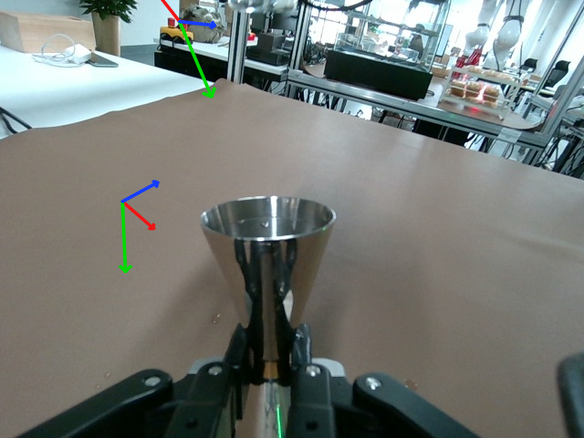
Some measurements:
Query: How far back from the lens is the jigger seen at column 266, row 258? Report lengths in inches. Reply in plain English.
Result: From the viewpoint of this photo, the jigger seen at column 266, row 258 is 4.1 inches away.
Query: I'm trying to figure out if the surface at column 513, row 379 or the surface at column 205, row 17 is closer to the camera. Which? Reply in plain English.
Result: Looking at the surface at column 513, row 379 and the surface at column 205, row 17, what sits nearer the lens is the surface at column 513, row 379.
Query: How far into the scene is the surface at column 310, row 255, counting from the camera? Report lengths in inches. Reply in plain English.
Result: In this image, the depth of the surface at column 310, row 255 is roughly 4.3 inches.
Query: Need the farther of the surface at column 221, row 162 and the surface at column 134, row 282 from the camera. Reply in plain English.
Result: As for the surface at column 221, row 162 and the surface at column 134, row 282, the farther away is the surface at column 221, row 162.
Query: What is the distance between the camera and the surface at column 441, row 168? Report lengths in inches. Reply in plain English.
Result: The surface at column 441, row 168 sits 32.6 inches from the camera.
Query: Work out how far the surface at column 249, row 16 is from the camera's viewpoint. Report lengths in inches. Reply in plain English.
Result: The camera is separated from the surface at column 249, row 16 by 41.7 inches.
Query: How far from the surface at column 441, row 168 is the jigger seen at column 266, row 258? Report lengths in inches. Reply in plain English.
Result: A straight line from the jigger seen at column 266, row 258 to the surface at column 441, row 168 would be 32.2 inches long.
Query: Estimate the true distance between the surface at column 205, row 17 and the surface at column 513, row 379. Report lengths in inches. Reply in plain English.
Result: Between the surface at column 205, row 17 and the surface at column 513, row 379, the distance is 83.5 inches.
